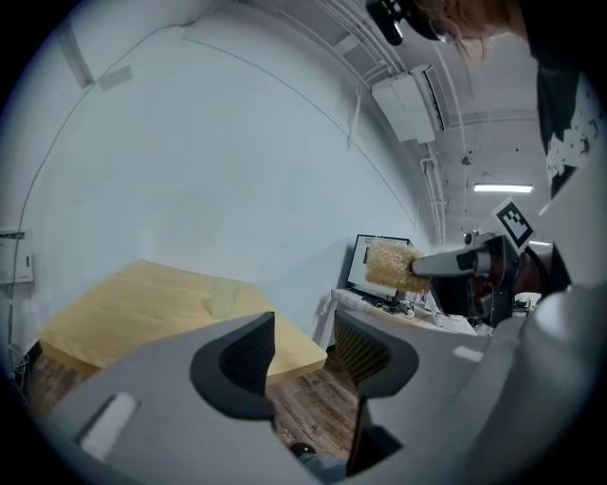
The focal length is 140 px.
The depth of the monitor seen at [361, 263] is 1075 millimeters.
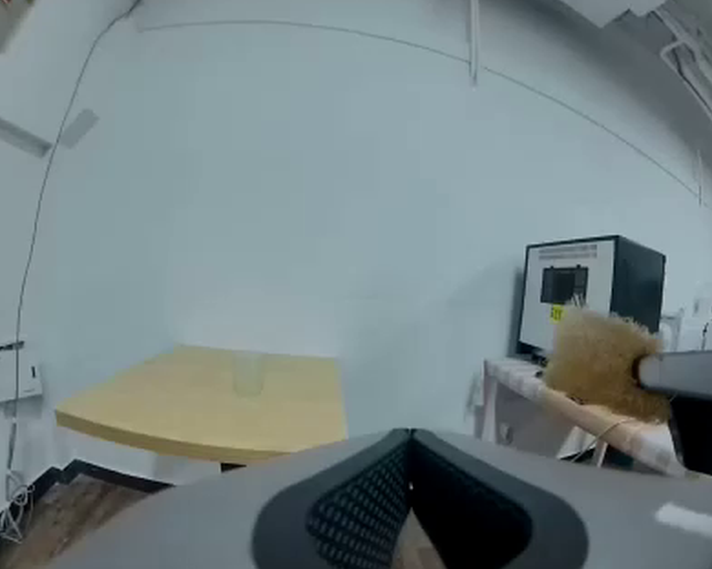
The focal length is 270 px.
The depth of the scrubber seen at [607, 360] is 129 millimeters.
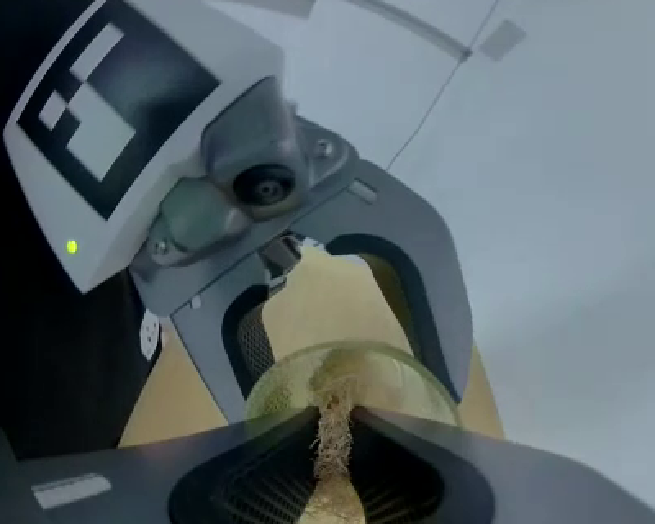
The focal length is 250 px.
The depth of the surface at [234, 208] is 87 millimeters.
